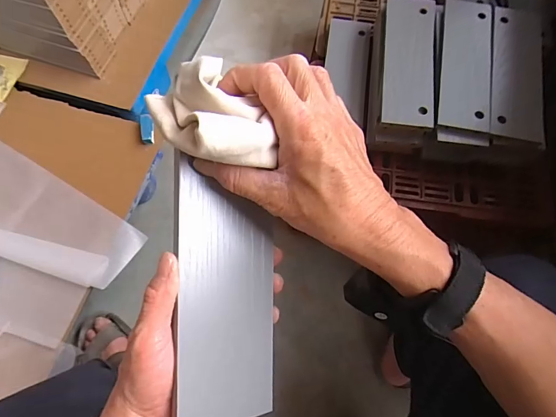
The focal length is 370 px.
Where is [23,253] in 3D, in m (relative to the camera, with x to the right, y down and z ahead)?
(-0.464, 0.083, 0.690)

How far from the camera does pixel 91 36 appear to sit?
768 millimetres

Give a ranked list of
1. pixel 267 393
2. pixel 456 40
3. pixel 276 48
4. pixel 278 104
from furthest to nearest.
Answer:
pixel 276 48, pixel 456 40, pixel 267 393, pixel 278 104

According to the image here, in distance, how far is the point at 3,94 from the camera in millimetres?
821

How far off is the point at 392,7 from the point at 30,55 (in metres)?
0.784

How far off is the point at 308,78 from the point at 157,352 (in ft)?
0.714

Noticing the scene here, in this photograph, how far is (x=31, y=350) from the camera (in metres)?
0.638

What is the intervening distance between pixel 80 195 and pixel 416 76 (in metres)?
0.644

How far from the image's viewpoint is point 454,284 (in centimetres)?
23.7

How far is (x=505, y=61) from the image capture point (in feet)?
1.912

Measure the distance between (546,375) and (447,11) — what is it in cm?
61.3

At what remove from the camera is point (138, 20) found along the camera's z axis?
88.5 cm

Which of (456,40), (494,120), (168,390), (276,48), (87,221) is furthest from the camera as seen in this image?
(276,48)

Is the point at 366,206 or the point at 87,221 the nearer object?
the point at 366,206

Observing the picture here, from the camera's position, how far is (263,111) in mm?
246

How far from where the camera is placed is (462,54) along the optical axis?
609mm

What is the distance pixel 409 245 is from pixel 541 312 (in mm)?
109

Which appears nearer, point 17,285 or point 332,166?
point 332,166

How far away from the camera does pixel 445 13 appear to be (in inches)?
24.81

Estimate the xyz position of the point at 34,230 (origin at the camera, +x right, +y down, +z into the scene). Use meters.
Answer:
(-0.456, 0.041, 0.708)

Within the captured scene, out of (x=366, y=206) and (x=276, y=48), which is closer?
(x=366, y=206)

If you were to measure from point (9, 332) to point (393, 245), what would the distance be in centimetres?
69.8

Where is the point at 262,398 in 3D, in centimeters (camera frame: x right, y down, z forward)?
(-1.3, 16.0, 31.3)
